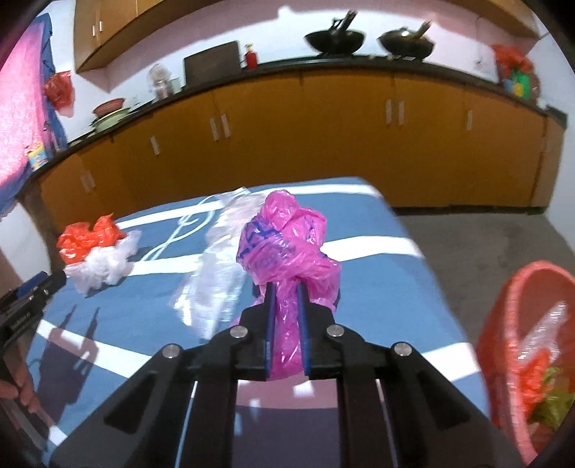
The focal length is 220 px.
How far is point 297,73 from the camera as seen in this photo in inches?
27.26

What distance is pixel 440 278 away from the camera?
27.66 inches

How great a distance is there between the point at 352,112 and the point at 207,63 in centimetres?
103.2

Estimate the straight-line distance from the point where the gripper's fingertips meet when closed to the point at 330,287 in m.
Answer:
0.03

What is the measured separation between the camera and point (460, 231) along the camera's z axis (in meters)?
0.86

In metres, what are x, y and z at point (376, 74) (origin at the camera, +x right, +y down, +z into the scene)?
(0.350, -0.625, 0.644)

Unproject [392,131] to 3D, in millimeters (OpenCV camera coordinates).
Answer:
(443, -430, 775)

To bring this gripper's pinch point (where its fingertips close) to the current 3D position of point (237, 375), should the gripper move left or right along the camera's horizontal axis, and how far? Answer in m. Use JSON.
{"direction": "left", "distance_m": 0.017}

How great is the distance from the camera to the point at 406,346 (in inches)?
2.54

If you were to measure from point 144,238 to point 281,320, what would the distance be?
0.29 meters

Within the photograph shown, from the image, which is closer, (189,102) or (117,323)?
(117,323)

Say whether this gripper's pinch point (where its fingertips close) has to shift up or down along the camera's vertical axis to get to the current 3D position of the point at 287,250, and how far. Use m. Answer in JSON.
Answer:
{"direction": "up", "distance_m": 0.027}

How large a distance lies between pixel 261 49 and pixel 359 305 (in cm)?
149.6

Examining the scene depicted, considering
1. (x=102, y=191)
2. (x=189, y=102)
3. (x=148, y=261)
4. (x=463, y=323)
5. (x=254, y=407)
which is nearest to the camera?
(x=254, y=407)

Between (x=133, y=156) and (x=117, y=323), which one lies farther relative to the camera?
(x=133, y=156)

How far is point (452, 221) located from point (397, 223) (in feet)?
3.36

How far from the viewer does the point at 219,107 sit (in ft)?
2.63

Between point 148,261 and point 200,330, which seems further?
point 148,261

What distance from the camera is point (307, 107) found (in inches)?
30.55

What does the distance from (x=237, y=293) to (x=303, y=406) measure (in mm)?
111

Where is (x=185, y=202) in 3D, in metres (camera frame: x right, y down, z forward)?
(-0.182, -0.058, 0.367)

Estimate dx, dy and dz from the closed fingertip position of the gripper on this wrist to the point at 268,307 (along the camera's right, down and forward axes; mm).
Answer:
(-9, -4, -35)

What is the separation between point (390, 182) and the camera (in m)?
0.92

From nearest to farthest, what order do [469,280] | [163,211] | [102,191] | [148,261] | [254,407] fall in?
[254,407]
[148,261]
[163,211]
[469,280]
[102,191]

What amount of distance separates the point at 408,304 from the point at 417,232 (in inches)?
36.92

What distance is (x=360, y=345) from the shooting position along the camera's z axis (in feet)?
0.22

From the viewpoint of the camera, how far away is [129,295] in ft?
0.66
